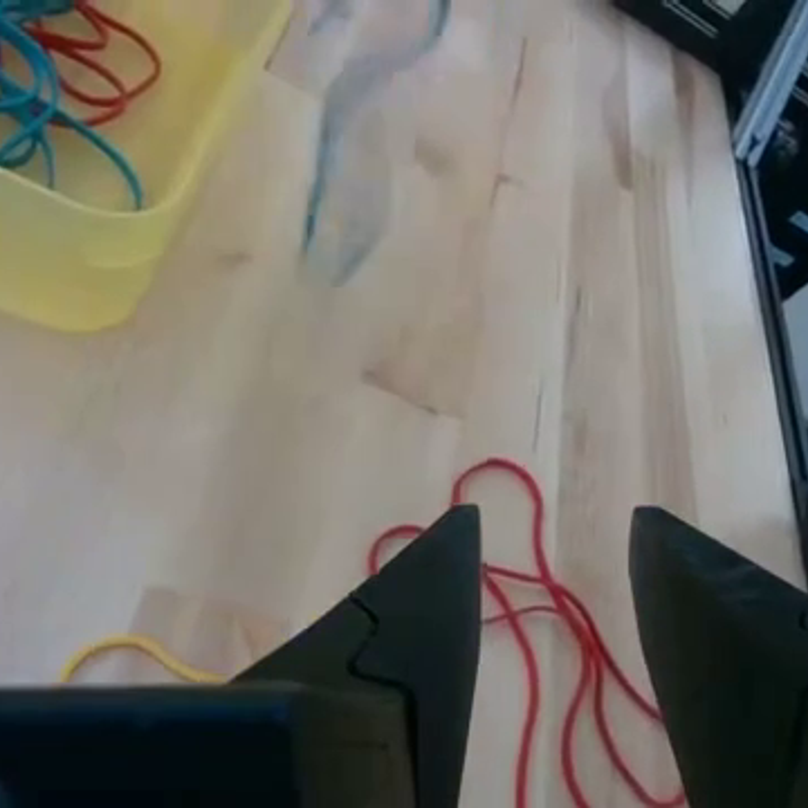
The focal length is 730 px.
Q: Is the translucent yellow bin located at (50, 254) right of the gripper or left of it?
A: left
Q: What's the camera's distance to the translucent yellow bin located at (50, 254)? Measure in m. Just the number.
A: 0.190
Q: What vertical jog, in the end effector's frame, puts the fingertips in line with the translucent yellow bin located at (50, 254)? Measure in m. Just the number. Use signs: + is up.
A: 0.029
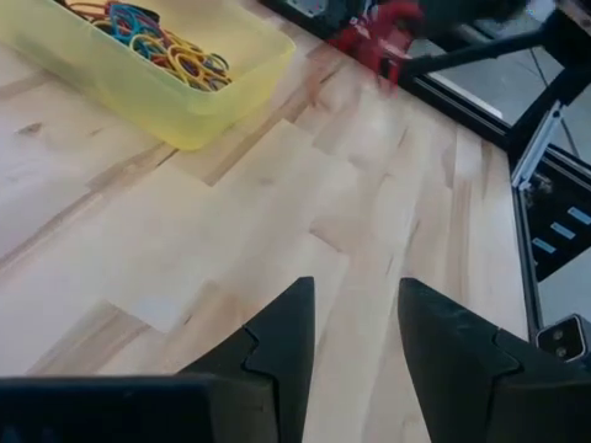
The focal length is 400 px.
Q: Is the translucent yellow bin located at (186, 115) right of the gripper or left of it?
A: left
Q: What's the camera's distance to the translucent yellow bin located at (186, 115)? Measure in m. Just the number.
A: 0.311
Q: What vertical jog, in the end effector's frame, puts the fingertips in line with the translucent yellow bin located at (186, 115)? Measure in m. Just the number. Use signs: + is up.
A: 0.030
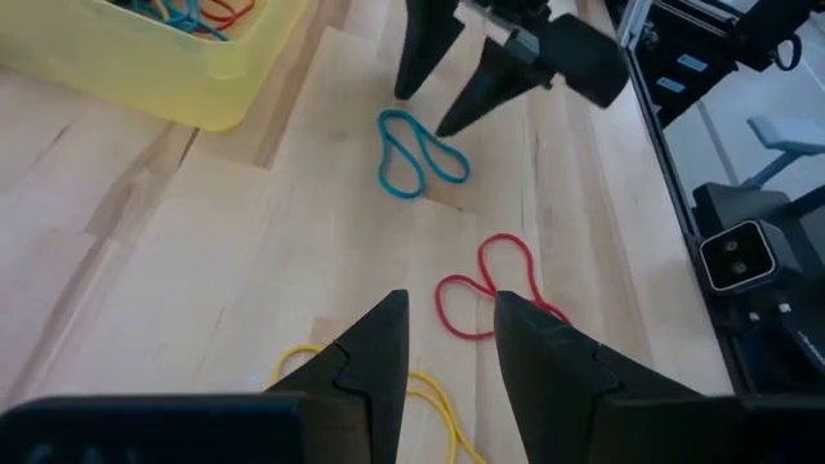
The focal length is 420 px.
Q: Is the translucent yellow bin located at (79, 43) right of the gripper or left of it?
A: left
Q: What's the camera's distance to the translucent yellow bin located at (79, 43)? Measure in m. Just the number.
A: 0.195
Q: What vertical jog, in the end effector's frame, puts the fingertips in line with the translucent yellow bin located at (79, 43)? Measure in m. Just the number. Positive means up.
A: 0.074
